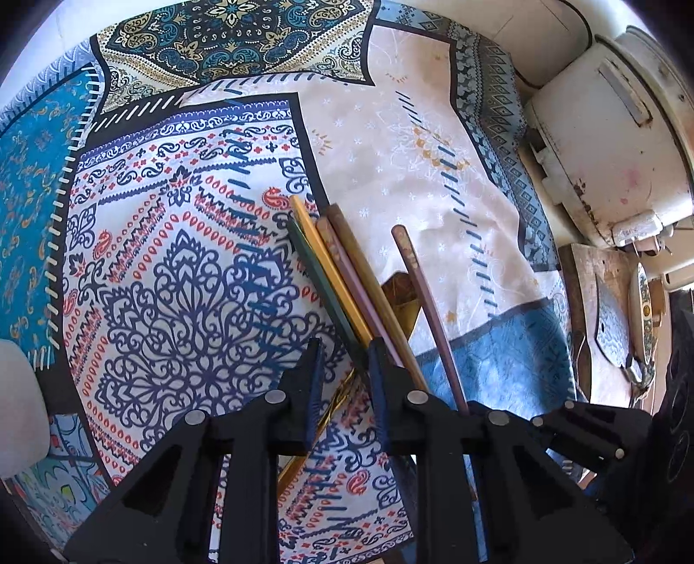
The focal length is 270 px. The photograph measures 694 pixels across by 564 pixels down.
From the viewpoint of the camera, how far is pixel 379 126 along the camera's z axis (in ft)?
0.560

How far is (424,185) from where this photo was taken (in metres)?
0.170

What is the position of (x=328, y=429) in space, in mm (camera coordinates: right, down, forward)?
(-9, 75, 119)

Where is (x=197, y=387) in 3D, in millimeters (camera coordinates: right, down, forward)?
(-72, 51, 105)

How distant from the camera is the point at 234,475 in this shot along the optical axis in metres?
0.046

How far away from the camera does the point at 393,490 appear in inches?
4.72

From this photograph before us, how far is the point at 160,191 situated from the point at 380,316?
0.137m

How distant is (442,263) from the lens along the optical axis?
6.37 inches

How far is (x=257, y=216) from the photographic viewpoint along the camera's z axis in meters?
0.132

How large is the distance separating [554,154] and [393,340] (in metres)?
0.282

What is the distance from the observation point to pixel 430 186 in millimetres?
172

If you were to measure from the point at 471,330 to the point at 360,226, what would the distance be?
9.8 centimetres

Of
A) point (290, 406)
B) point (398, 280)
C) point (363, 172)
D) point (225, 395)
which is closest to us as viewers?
point (290, 406)

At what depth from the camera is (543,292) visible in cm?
17.3

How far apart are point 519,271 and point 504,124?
0.169m

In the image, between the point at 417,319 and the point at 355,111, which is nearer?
the point at 417,319

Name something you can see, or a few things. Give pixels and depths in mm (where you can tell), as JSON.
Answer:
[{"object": "worn white appliance", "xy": [607, 144]}, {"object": "patchwork-print cloth", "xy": [182, 277], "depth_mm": 113}, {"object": "white container", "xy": [18, 398]}]

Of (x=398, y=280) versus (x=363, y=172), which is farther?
(x=363, y=172)
